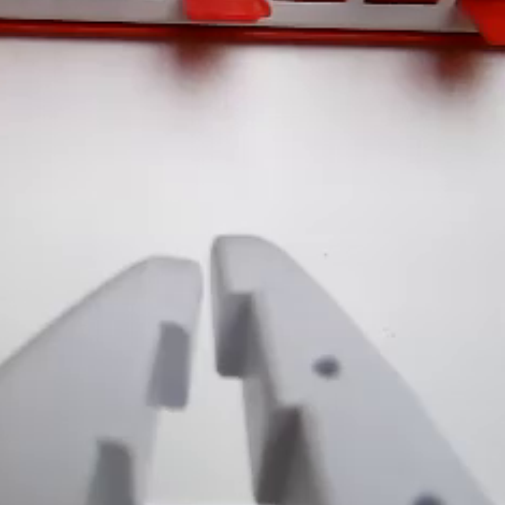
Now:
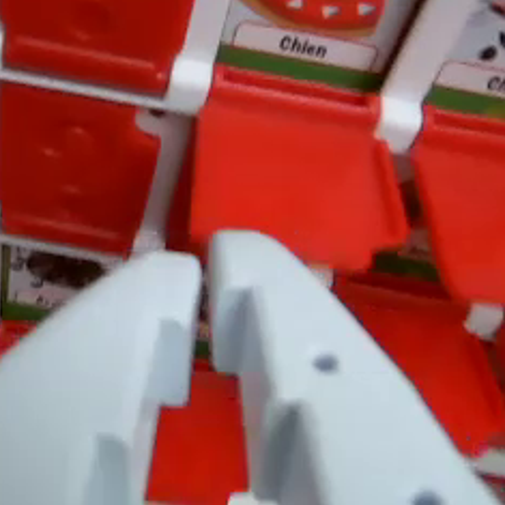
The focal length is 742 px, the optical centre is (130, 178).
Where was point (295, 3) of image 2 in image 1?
out of view
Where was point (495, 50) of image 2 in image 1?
out of view
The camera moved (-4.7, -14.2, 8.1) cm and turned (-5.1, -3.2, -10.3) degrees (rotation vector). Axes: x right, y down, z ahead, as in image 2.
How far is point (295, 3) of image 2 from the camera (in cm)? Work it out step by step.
Same point in image 1: out of view, so can't triangulate
Depth: about 10.6 cm
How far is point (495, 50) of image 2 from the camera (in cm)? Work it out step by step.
Same point in image 1: out of view, so can't triangulate
Depth: about 10.7 cm
